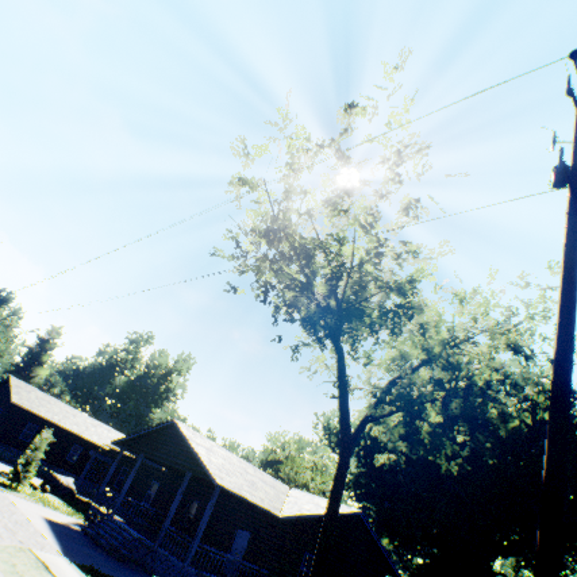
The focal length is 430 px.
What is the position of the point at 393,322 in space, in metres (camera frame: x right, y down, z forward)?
(3.35, 1.14, 14.42)

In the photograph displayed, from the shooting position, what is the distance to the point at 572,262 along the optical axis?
252 inches

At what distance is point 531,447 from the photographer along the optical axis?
41848 millimetres

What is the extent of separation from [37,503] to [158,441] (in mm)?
7341

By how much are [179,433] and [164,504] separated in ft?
27.5

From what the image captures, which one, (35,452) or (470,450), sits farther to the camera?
(470,450)

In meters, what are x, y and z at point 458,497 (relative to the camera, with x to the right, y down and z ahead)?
(13.59, 17.10, 36.21)

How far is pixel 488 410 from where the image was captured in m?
16.2

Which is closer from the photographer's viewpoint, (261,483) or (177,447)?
(177,447)

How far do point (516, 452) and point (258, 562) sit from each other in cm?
2771

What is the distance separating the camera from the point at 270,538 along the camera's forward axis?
2179cm

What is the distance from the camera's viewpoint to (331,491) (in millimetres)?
15283

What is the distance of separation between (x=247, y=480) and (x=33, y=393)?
3016 cm

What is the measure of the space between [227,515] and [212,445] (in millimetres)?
4159

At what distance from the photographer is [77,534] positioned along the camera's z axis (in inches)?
777

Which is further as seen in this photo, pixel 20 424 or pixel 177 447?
pixel 20 424

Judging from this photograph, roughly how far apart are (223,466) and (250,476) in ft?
9.73

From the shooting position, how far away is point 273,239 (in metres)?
19.8

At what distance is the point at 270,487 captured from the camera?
82.0 feet

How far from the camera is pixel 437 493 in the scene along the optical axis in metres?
36.1

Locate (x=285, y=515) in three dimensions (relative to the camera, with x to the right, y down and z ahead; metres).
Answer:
(-0.23, 11.16, 21.05)

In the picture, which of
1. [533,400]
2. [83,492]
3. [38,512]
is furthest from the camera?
[83,492]

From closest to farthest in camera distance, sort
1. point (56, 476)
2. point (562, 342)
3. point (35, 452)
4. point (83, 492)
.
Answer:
point (562, 342) < point (35, 452) < point (56, 476) < point (83, 492)
